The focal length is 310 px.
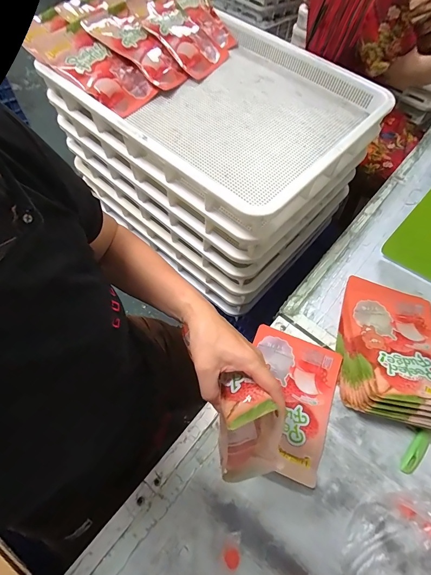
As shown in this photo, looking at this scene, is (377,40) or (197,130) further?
(377,40)

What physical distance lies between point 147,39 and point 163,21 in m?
0.055

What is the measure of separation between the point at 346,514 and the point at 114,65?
88.9 centimetres

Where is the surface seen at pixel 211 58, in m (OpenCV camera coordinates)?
(-0.008, -0.540, 0.733)

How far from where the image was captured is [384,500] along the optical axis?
0.460 metres

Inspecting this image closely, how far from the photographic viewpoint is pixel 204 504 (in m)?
0.443

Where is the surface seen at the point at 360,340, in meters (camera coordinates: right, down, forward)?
(0.260, 0.095, 0.555)

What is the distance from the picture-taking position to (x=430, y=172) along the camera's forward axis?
0.850 meters

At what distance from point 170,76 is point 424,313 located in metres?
0.723

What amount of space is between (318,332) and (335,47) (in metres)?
0.771

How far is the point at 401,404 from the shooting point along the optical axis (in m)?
0.463

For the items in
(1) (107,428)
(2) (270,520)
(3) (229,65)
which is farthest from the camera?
(3) (229,65)

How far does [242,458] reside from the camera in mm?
358

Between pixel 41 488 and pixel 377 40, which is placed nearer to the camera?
pixel 41 488

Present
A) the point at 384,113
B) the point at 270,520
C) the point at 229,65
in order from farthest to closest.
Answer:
the point at 229,65
the point at 384,113
the point at 270,520

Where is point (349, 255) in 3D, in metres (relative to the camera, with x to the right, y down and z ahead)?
(0.301, -0.072, 0.698)

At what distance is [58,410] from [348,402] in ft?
1.641

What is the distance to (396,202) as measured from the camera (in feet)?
2.578

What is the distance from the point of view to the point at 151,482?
1.479 feet

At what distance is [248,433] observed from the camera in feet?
1.292

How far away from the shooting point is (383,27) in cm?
73.5

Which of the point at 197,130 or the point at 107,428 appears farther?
the point at 197,130

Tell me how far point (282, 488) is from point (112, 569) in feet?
0.816
